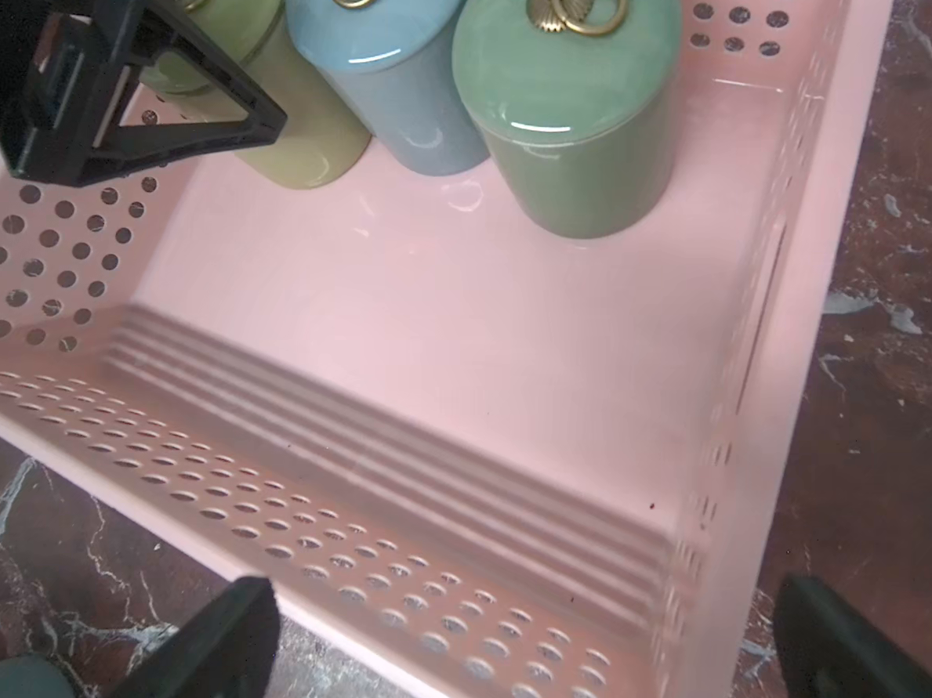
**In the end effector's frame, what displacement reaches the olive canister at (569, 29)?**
1.3 centimeters to the right, then 8.5 centimeters up, then 12.3 centimeters forward

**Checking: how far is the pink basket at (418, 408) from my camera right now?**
24.6 centimeters

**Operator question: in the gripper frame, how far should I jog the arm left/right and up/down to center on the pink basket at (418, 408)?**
5.0 centimeters to the left, then 6.3 centimeters down

